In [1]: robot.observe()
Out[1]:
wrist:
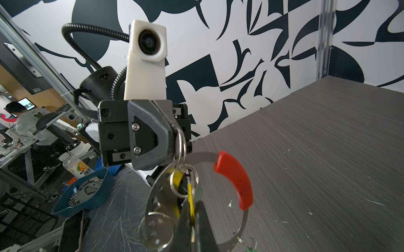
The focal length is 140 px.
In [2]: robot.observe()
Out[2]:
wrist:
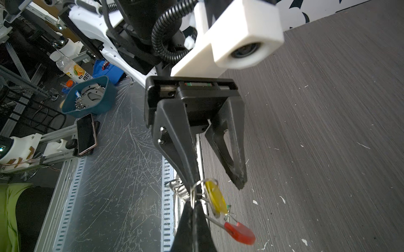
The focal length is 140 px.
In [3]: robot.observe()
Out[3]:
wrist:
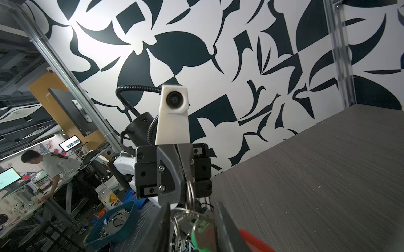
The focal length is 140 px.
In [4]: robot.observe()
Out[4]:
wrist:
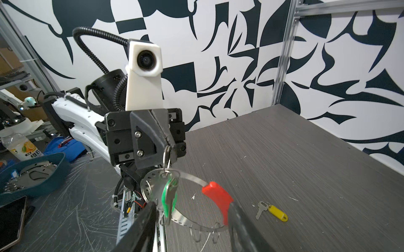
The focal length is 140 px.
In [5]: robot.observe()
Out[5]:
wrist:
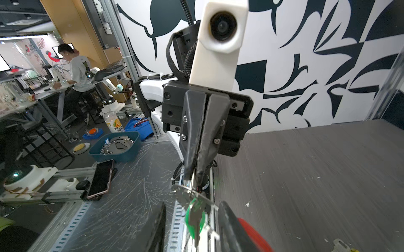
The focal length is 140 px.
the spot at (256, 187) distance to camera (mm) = 466
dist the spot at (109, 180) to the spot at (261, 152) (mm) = 633
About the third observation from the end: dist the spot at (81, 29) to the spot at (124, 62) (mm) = 182
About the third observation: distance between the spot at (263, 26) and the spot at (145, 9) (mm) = 461
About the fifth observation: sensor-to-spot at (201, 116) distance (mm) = 120
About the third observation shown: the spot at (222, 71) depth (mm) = 605
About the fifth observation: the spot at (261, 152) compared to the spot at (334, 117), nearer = spot at (261, 152)
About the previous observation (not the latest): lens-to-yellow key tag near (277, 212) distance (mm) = 383
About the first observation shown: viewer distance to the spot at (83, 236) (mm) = 513
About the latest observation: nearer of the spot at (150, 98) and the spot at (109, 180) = spot at (150, 98)
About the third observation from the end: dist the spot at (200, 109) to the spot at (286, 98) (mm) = 398
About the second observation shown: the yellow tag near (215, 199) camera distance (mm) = 105
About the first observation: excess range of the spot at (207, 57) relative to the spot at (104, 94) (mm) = 376
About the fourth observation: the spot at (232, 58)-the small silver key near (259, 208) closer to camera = small silver key near (259, 208)
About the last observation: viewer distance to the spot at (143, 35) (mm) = 558
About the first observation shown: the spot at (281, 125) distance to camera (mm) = 530
